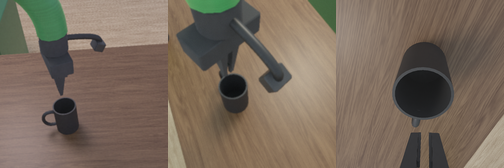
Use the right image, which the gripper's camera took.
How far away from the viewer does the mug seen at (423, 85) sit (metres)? Around 0.270 metres.
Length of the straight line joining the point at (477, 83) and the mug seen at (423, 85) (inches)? Around 3.3 inches.
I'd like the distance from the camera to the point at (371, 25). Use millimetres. Around 243 millimetres.
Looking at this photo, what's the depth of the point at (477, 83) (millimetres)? Around 279 millimetres.
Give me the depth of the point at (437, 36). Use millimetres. Around 247 millimetres.
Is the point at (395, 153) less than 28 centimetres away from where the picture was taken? No.
